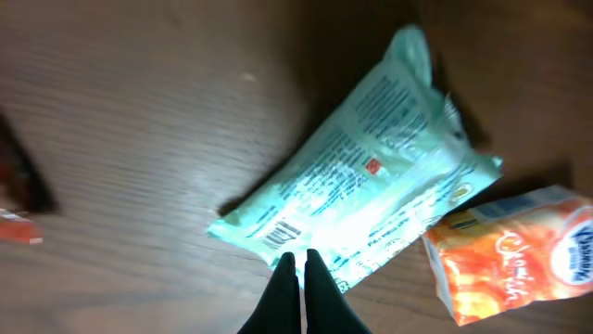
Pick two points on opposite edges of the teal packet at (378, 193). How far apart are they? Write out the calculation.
Real size: about 6.5 cm
Opposite edges: (315, 132), (420, 234)
Size in the image = sqrt((420 - 315)^2 + (234 - 132)^2) = 146 px
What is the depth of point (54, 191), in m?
0.156
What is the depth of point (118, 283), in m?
0.176
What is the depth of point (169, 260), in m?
0.172
